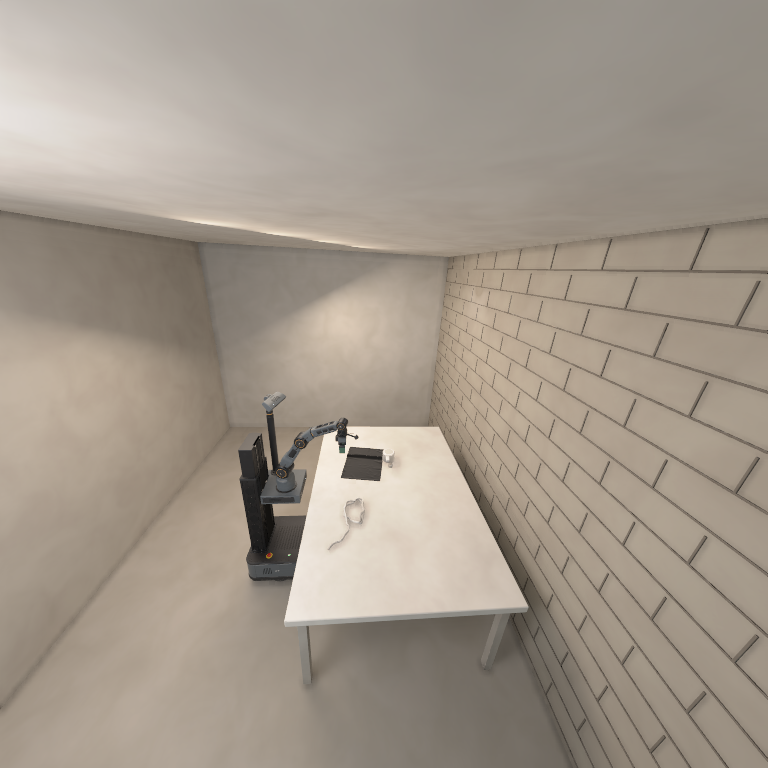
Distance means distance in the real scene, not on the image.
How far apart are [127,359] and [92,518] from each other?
1262mm

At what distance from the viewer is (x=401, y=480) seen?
2415mm

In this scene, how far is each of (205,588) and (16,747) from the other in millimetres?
955

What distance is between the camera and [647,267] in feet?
3.808

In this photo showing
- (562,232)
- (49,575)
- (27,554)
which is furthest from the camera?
(49,575)

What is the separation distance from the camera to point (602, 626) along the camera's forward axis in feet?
4.406

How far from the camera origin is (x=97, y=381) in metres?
2.158

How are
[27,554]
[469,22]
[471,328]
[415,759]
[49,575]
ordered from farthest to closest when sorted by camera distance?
[471,328]
[49,575]
[27,554]
[415,759]
[469,22]

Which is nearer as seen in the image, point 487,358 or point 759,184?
point 759,184

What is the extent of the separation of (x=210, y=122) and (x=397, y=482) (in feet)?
7.688

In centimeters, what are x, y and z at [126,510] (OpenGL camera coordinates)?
(-223.0, -109.5, -245.1)

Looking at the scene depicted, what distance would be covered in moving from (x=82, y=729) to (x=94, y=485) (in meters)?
1.382

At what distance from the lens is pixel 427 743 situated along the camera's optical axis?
1.559 metres

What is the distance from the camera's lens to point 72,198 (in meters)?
1.103

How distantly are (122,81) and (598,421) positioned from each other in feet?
5.915

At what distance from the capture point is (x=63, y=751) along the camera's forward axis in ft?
4.831

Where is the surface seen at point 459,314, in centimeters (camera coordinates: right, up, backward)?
(88.5, 81.5, -331.8)

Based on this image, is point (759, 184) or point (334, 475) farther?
point (334, 475)

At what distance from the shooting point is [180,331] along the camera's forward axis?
3154 mm

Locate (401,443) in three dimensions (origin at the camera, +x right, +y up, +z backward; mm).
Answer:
(181, -616, -2930)

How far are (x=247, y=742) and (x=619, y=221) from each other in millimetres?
2996

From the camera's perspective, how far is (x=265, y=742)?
1.534 meters

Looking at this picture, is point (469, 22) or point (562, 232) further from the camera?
point (562, 232)
